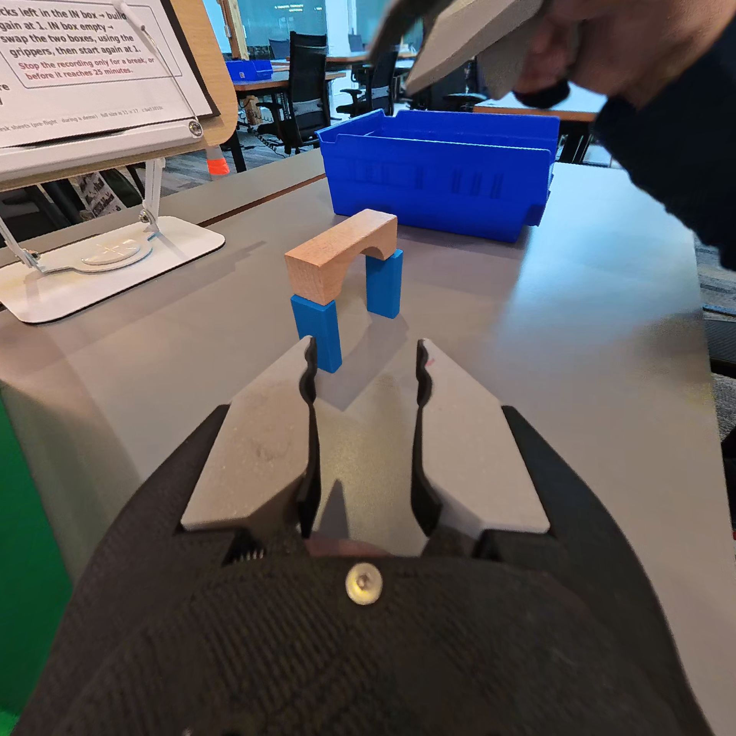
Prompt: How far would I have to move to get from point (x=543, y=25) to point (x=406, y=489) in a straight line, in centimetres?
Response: 27.4 centimetres

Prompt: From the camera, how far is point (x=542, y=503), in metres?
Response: 0.066 metres

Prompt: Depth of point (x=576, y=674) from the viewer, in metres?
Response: 0.041 metres

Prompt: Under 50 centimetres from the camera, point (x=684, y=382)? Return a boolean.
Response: true

